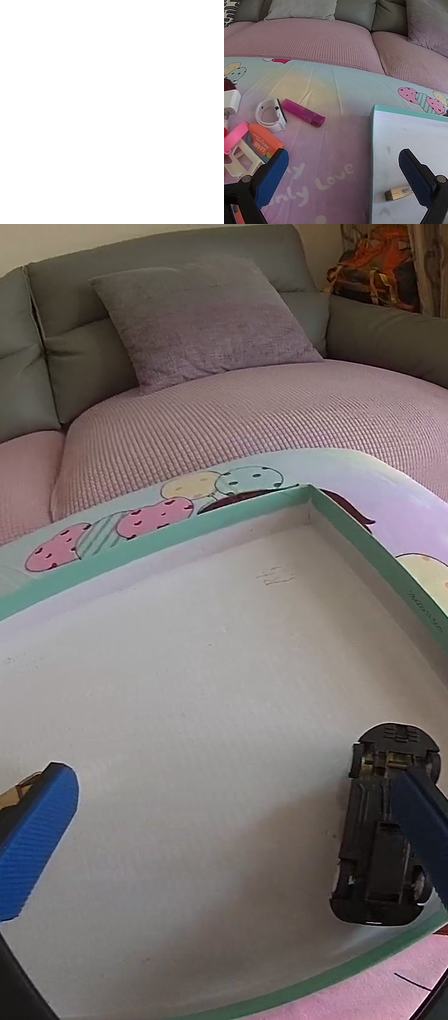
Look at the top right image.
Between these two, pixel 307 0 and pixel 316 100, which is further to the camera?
pixel 307 0

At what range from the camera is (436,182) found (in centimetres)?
5.9

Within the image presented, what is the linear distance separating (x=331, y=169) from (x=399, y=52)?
511mm

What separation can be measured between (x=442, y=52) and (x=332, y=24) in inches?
26.58

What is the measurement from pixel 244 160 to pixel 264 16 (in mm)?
987

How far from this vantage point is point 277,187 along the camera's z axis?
151 mm

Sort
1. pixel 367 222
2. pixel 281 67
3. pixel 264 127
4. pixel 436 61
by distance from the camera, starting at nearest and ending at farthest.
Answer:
pixel 367 222 < pixel 264 127 < pixel 281 67 < pixel 436 61

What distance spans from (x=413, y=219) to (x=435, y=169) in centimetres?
9.6

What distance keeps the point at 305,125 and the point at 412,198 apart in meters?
0.201

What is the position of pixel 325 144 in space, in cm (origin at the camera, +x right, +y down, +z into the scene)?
(-1.6, 4.8, 19.8)

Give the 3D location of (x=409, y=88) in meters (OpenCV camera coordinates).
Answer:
(0.187, -0.061, 0.315)

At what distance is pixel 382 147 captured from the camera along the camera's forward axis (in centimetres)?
20.0

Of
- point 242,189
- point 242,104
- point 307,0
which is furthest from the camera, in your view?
point 307,0

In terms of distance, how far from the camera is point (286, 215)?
128 millimetres

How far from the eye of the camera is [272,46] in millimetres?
382

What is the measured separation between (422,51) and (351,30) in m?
0.363

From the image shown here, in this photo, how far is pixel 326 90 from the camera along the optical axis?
26.7 centimetres

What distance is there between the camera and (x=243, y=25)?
0.635 metres

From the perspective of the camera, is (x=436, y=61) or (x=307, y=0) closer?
(x=436, y=61)

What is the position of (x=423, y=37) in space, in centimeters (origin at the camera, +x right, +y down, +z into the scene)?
(48.1, -41.8, 57.0)

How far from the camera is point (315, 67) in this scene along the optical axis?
31.6cm

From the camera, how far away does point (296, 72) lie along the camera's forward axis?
293 mm

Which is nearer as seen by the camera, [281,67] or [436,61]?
[281,67]
